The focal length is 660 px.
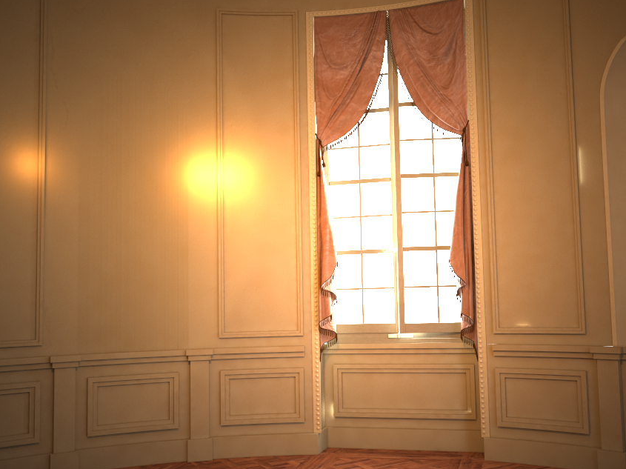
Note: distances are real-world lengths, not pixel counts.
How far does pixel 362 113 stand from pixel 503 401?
2.62 meters

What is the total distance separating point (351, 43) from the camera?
224 inches

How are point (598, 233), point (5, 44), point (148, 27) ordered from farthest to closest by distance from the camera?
point (148, 27) > point (5, 44) > point (598, 233)

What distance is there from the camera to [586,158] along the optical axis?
4.71 meters

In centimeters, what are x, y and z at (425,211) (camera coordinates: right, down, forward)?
(95, -19, 551)

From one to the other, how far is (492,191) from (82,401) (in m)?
3.57

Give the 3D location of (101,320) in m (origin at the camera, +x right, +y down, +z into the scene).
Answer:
(-1.66, 0.67, 5.23)

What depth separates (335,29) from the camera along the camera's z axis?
5.70m

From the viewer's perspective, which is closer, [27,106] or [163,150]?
[27,106]

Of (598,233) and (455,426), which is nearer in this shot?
(598,233)

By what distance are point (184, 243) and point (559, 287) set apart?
299 centimetres

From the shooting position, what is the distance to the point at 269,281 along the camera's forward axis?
5.55m

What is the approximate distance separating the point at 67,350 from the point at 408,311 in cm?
270

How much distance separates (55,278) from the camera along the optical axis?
5115 mm

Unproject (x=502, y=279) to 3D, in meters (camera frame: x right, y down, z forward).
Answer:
(1.48, 0.35, 5.03)

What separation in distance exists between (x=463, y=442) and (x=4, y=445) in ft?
11.4

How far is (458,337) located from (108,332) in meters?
2.82

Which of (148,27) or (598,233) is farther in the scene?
(148,27)

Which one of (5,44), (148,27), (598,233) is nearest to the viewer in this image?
(598,233)

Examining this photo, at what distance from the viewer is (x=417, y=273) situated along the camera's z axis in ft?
17.9

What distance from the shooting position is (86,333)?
17.0ft

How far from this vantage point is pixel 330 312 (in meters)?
5.43

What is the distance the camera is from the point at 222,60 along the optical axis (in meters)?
5.72
